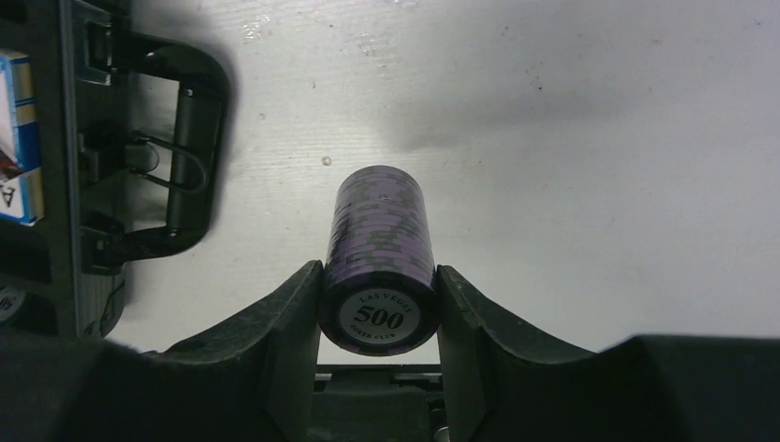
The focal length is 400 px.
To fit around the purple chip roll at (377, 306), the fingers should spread 3.6cm.
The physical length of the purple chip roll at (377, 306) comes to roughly 7.5cm.
